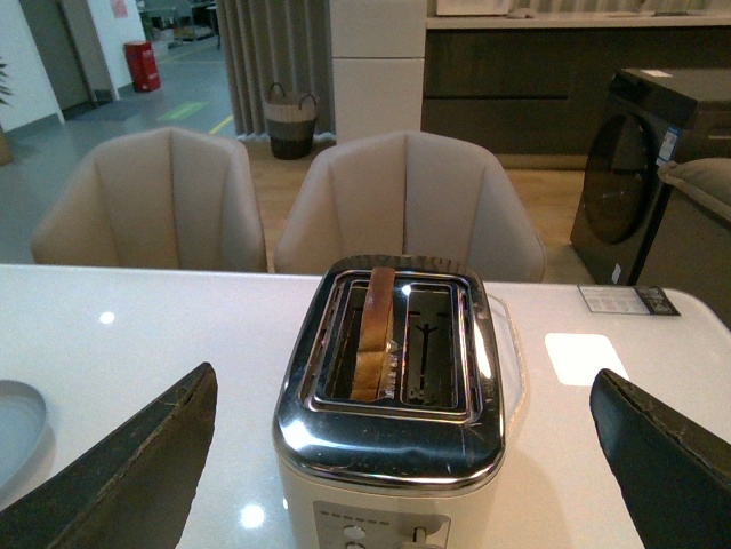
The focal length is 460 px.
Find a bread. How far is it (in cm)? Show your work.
Position in the image: (377, 320)
Edge pixels: (360, 332), (392, 337)
Span in the image = √((392 - 360)² + (337 - 332)²) = 32 px
True span ≈ 2.4 cm
Distance = focal length · true span / span in the image = 460 · 2.4 / 32 = 34.5 cm
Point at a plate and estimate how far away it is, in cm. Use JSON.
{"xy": [21, 403], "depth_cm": 53.6}
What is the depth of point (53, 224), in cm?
89.3
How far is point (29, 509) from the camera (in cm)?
6.1
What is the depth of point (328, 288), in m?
0.418
